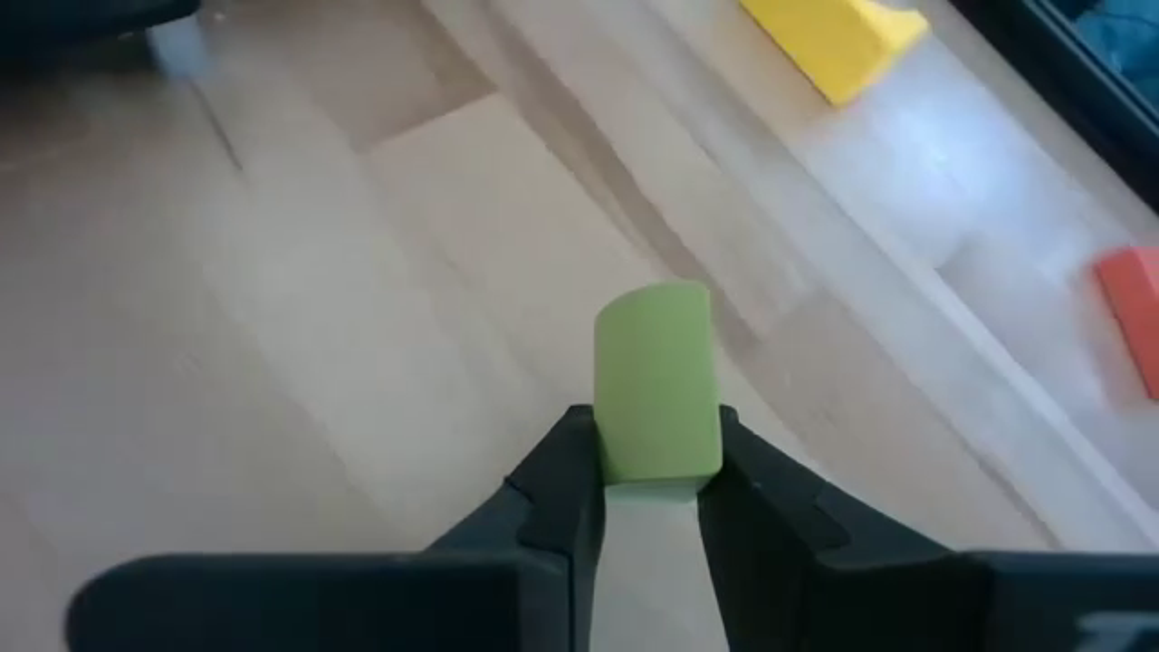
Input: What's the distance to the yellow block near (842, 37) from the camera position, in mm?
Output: 208 millimetres
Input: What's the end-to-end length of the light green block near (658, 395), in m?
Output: 0.031 metres
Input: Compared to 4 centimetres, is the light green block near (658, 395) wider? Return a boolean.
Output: false
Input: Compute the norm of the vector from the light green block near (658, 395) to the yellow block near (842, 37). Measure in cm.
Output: 18.3 centimetres
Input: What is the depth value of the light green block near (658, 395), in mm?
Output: 91 millimetres
